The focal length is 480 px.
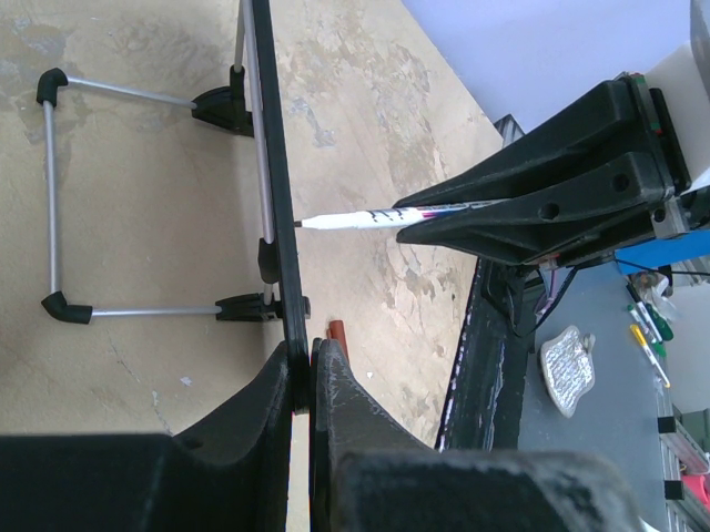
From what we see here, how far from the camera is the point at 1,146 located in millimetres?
259

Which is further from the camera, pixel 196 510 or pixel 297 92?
pixel 297 92

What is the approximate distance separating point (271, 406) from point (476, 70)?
2.588ft

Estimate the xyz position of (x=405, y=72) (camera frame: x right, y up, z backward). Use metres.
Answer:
(0.065, 0.252, -0.624)

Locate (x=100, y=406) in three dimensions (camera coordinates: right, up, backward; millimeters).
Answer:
(-140, -77, -254)

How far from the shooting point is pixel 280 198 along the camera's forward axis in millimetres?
138

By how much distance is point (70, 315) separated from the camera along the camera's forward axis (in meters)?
0.253

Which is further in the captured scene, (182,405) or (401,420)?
(401,420)

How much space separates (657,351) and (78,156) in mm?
1058

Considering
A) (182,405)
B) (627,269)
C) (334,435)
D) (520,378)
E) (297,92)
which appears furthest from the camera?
(627,269)

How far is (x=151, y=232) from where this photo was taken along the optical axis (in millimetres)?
307

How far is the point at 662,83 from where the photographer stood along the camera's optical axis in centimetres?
21.5

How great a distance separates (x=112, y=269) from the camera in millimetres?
281

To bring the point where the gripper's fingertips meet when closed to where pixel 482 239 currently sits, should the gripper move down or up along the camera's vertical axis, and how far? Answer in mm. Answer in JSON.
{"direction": "up", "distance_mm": 41}

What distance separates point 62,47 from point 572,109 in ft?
1.022

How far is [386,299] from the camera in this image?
452 millimetres

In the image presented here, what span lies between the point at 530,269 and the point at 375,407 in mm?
584

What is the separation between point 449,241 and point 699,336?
55.06 inches

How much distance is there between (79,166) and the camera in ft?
0.941

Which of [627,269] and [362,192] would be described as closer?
[362,192]

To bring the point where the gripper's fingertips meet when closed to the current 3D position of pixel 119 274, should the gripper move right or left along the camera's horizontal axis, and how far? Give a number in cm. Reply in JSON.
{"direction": "left", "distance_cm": 13.0}

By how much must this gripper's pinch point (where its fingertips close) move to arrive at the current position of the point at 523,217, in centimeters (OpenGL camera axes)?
(9.5, 5.0, -8.9)

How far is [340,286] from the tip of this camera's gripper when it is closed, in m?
0.267

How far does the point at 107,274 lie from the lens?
0.914ft

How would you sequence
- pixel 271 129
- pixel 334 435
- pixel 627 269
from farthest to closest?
pixel 627 269, pixel 271 129, pixel 334 435

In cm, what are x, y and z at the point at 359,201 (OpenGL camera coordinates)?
(0.4, 6.4, -47.0)

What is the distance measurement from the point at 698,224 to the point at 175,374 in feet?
1.022
